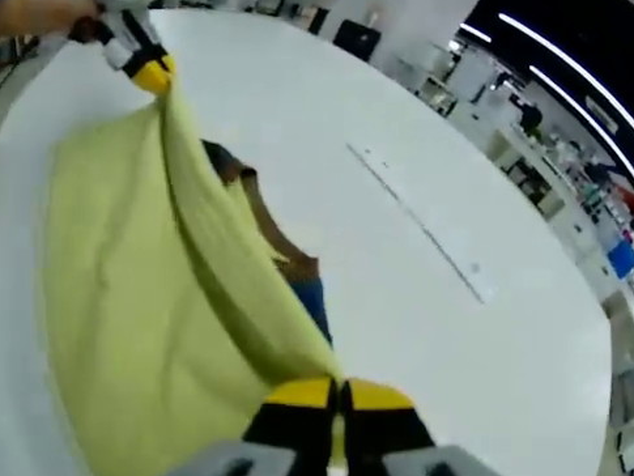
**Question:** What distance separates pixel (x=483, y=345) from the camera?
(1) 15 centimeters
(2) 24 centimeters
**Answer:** (2)

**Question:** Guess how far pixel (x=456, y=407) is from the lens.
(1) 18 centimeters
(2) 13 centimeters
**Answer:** (1)

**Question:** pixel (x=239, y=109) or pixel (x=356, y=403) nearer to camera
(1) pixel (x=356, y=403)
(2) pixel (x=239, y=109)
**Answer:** (1)

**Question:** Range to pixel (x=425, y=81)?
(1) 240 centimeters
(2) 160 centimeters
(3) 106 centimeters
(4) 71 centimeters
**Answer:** (1)

